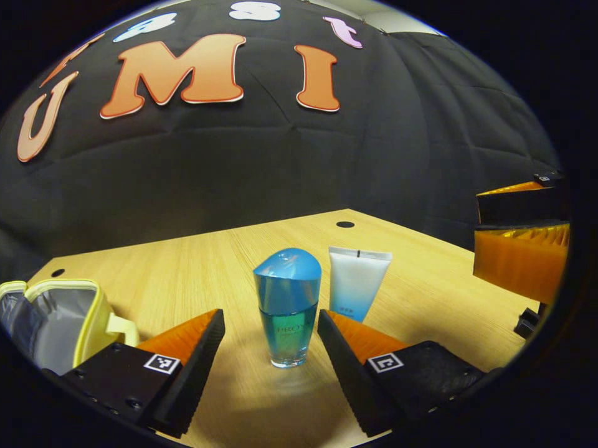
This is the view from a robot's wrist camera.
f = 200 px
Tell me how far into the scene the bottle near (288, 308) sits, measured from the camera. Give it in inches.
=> 4.1
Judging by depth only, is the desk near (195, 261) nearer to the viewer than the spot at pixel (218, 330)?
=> Nope
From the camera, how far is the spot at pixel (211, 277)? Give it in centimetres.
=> 29.4
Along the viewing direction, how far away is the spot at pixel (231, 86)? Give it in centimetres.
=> 35.5
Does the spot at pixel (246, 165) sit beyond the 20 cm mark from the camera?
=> Yep
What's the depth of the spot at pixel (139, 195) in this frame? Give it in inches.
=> 14.7
